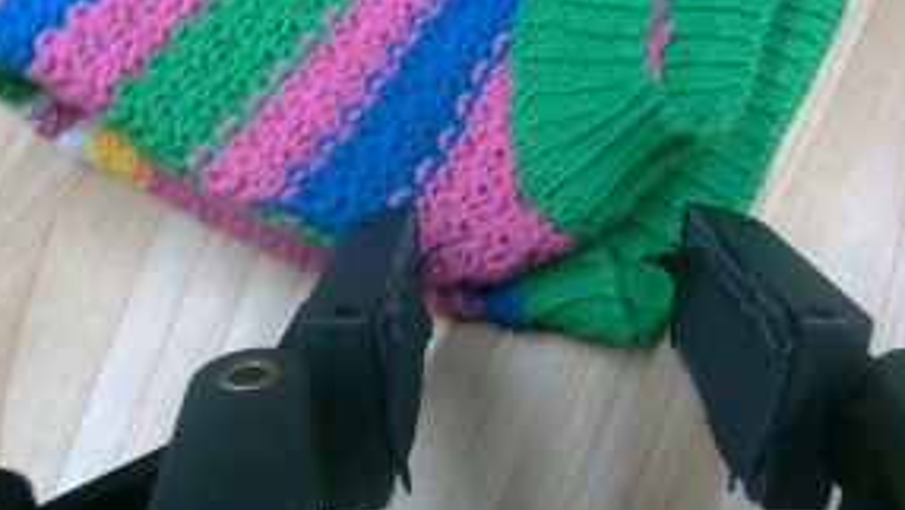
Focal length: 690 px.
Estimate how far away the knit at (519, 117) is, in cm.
12.4
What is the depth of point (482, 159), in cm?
10.8
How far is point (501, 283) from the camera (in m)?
0.108
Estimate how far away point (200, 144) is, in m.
0.105
